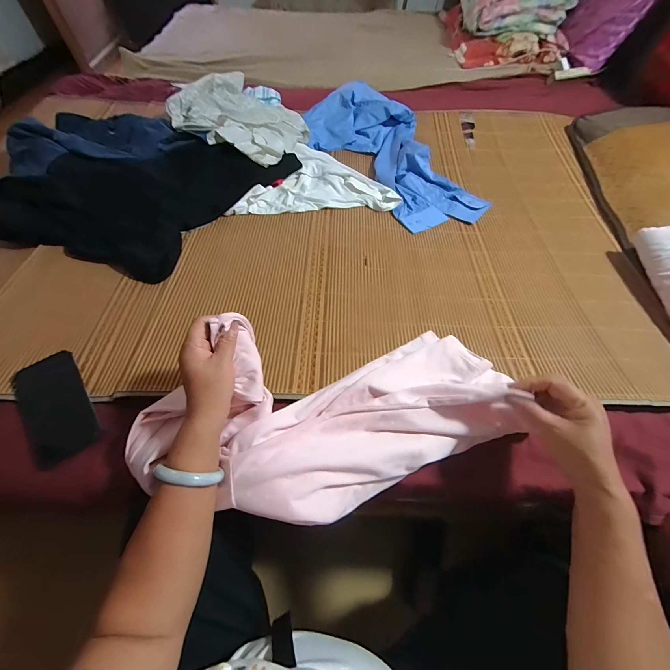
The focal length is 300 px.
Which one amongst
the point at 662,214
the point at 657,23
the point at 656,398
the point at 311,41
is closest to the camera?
the point at 656,398

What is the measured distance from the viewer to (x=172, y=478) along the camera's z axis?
323mm

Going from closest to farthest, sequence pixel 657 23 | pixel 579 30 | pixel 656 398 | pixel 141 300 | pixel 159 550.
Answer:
pixel 159 550 < pixel 656 398 < pixel 141 300 < pixel 657 23 < pixel 579 30

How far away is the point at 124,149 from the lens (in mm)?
718

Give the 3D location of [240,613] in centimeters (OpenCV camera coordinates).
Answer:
(-13.0, 38.4, 41.6)

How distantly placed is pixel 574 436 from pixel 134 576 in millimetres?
478

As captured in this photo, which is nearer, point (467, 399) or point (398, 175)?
point (467, 399)

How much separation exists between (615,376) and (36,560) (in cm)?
144.4

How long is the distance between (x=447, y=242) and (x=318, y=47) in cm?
139.3

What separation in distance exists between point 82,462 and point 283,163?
72.3cm

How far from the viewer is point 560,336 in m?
0.542

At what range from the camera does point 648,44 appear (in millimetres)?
999

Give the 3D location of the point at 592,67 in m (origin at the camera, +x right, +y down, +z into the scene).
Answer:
(0.970, -1.007, 1.134)

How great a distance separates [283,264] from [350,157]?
513mm

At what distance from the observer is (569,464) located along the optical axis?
13.02 inches

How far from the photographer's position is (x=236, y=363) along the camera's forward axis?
38.7cm

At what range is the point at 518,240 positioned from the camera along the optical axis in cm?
69.8

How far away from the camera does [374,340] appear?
53.0 centimetres

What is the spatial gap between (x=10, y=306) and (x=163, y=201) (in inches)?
14.46

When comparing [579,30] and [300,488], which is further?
[579,30]

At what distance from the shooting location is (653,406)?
0.452 meters

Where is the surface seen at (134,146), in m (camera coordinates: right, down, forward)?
(-0.490, -0.460, 0.737)

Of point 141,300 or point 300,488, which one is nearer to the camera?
point 300,488
